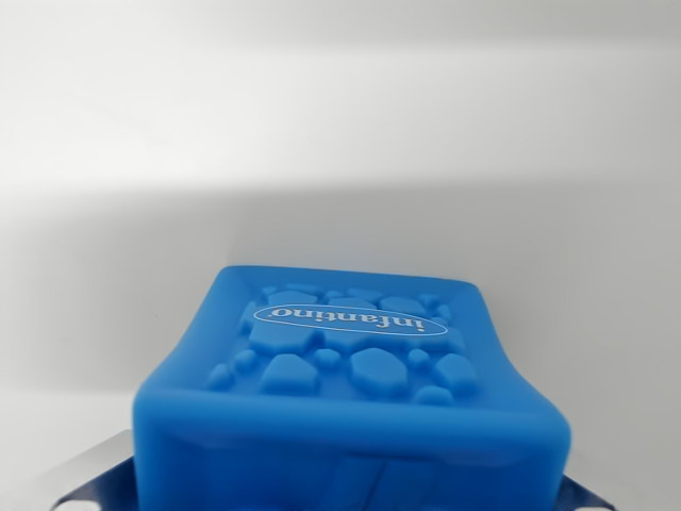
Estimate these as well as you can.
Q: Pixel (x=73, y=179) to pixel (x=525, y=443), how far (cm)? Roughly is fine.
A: 10cm
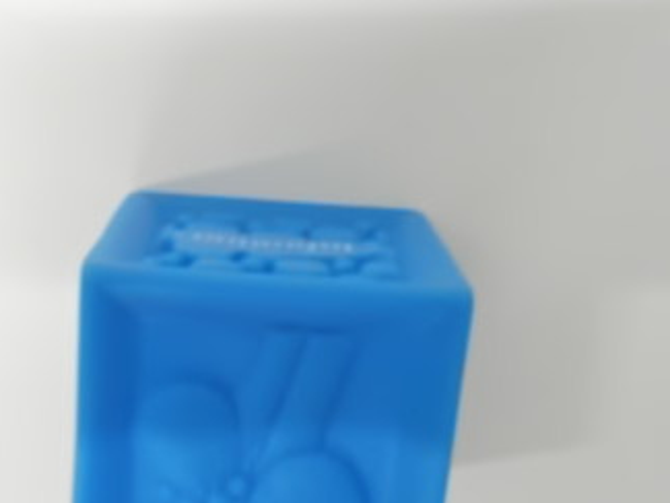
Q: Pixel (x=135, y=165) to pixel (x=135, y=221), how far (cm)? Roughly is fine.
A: 2cm
